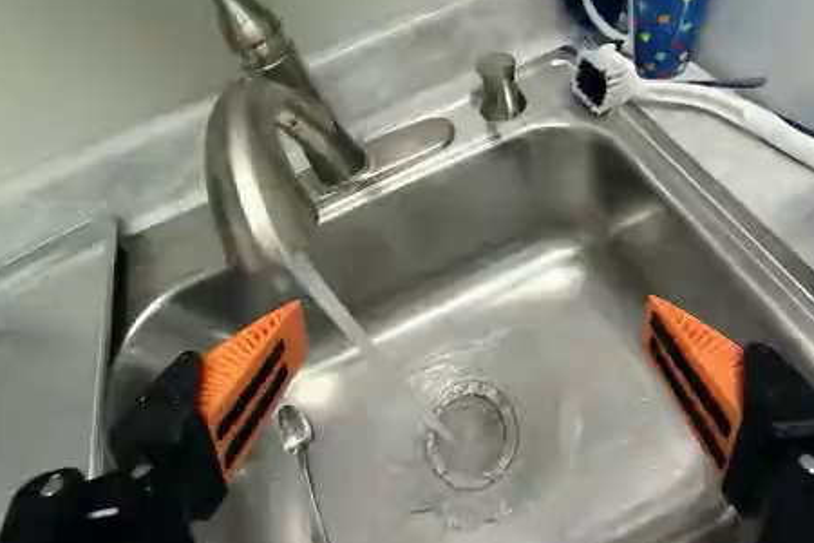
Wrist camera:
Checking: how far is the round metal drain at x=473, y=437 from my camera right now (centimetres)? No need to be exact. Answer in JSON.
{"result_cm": 51}
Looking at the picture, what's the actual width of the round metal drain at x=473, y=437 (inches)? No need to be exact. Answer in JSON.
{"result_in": 4}
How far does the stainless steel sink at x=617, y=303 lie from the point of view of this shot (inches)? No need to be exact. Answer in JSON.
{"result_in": 21}
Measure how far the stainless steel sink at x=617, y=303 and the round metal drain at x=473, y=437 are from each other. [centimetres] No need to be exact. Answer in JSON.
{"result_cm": 24}
